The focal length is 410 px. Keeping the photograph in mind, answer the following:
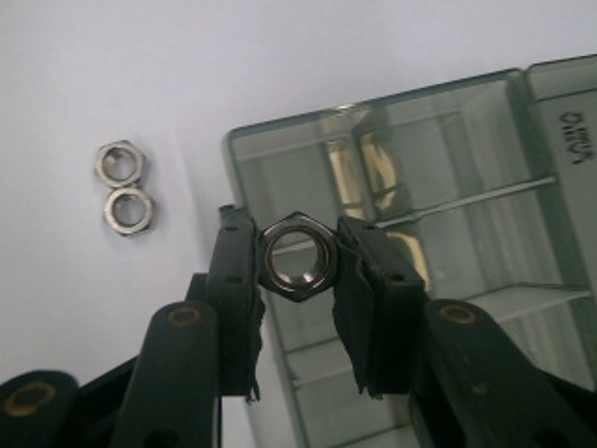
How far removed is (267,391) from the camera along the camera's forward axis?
0.187m

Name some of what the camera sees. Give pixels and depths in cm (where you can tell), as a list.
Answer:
- shiny nut (295,254)
- box (463,215): 21.0 cm

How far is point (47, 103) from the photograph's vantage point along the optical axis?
0.576 feet

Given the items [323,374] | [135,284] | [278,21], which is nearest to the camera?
[323,374]

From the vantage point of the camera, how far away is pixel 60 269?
0.565 ft

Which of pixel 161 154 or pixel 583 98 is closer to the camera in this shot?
pixel 161 154

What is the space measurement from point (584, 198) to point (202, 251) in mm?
187

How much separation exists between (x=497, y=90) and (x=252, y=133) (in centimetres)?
13.7

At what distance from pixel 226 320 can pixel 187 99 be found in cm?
15.1

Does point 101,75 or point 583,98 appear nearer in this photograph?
point 101,75

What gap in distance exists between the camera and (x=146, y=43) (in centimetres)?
18.6

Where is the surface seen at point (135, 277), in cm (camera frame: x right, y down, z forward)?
(-7.5, 2.4, 17.8)

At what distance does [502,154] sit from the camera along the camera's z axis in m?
0.214

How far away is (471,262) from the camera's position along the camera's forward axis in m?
0.209

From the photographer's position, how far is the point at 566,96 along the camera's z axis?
206mm

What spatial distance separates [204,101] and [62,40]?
0.072 metres

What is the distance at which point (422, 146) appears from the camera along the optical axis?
207 mm

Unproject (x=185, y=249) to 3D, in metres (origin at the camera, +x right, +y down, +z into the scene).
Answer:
(-0.053, 0.012, 0.184)
